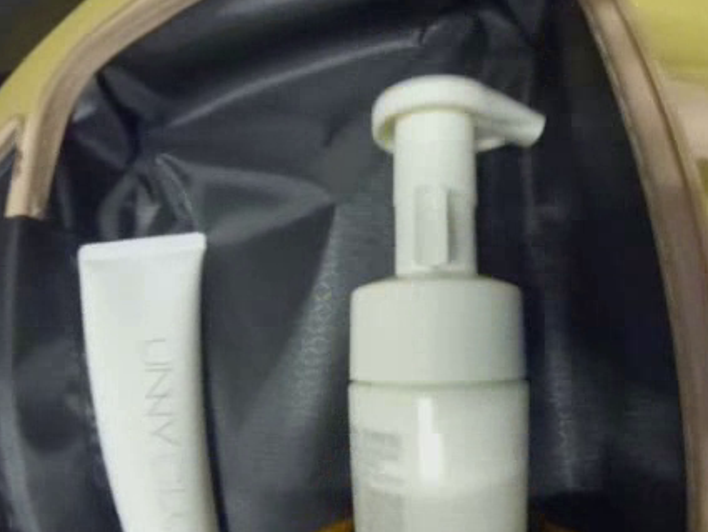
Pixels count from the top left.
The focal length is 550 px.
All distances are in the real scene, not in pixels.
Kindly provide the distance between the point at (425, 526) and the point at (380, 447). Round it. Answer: 2 cm.
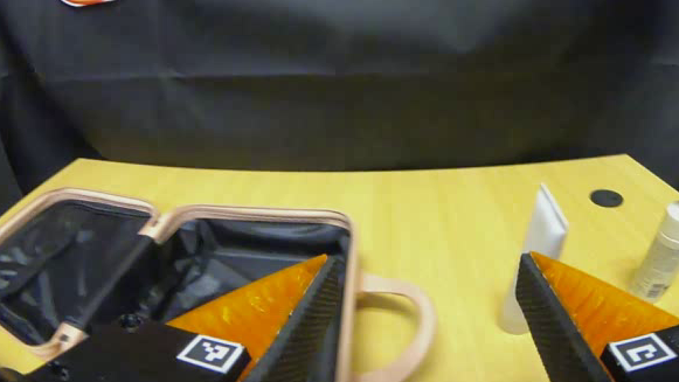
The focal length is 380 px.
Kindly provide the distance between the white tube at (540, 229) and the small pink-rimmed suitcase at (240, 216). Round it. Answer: 30 cm.
